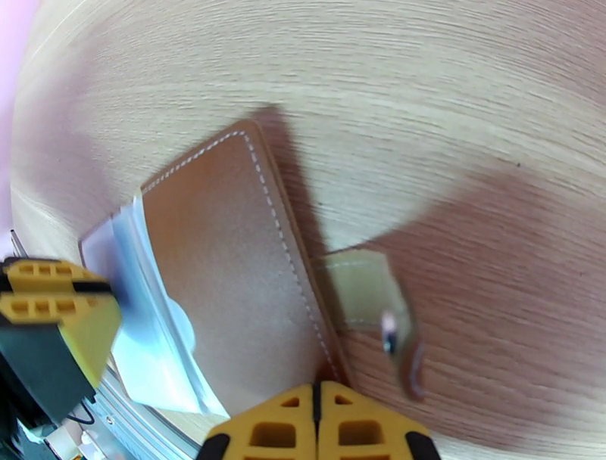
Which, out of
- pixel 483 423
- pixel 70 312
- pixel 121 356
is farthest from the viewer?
pixel 121 356

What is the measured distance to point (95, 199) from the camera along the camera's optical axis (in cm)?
14.0

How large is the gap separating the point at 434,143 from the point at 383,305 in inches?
1.68

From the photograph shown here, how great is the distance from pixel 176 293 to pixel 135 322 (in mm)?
47

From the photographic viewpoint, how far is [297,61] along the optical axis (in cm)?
7.6

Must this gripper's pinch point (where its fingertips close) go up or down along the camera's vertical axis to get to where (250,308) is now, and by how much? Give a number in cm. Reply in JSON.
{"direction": "up", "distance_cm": 2.8}

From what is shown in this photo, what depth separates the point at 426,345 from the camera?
7.8cm

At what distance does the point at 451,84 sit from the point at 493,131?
1.4 cm

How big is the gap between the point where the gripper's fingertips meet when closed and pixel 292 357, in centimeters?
1.6

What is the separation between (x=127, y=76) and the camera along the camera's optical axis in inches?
4.33

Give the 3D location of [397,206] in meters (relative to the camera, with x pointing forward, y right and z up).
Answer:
(0.074, 0.019, 0.007)

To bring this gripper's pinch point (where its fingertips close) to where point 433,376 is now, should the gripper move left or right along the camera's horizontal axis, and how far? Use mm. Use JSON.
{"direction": "right", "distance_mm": 31}

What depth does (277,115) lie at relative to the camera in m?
0.083

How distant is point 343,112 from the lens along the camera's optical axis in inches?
2.94

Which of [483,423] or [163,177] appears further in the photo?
[163,177]

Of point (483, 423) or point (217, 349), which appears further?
point (217, 349)

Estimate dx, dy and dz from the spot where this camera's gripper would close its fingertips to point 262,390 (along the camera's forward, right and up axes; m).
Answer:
(0.011, -0.021, -0.004)

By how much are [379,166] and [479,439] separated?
90mm

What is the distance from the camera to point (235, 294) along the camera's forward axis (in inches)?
3.75

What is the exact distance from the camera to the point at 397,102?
68 millimetres

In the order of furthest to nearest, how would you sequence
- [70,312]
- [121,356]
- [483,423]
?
[121,356]
[70,312]
[483,423]

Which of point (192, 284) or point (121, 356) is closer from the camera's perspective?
point (192, 284)

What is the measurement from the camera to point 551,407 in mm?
63

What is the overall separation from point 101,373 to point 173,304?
0.050 meters

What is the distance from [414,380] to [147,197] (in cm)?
11.0

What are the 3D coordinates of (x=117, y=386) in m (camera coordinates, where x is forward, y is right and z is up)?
(0.196, -0.161, -0.120)

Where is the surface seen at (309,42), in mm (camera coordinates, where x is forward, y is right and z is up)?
(74, -2, 52)
